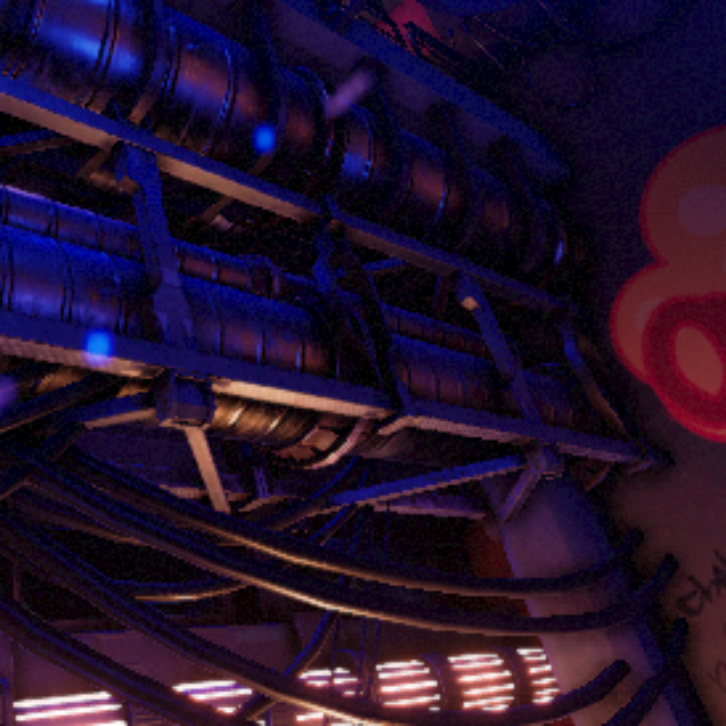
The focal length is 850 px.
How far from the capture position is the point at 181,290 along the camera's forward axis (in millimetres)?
6291

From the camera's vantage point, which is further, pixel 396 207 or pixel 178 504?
pixel 396 207

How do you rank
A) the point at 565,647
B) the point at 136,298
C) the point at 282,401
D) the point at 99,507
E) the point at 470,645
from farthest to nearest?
the point at 470,645, the point at 565,647, the point at 282,401, the point at 136,298, the point at 99,507

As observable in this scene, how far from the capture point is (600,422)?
471 inches

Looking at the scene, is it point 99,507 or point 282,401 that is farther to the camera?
point 282,401

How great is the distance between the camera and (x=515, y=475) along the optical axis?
37.6 feet

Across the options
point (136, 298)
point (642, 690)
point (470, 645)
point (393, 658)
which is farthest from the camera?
point (470, 645)

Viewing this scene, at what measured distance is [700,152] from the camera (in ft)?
41.6

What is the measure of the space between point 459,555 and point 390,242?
7780mm

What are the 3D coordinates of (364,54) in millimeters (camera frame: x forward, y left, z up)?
(9802, -6, 3679)

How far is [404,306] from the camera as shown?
1526 centimetres

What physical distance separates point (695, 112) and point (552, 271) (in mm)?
3058

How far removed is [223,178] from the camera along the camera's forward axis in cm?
758

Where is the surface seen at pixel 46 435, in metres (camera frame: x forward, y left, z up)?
(5.73, 2.21, -0.50)

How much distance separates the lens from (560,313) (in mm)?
12500

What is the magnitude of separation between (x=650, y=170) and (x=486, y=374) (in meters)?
4.92

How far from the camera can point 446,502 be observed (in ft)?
37.8

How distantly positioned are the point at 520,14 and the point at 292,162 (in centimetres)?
759

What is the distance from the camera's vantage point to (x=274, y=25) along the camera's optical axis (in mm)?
8910

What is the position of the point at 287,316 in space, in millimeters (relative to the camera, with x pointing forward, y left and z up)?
(7765, 720, 455)

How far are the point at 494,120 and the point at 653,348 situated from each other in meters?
3.80

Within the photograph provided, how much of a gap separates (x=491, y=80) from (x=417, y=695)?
911cm

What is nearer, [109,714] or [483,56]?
[109,714]
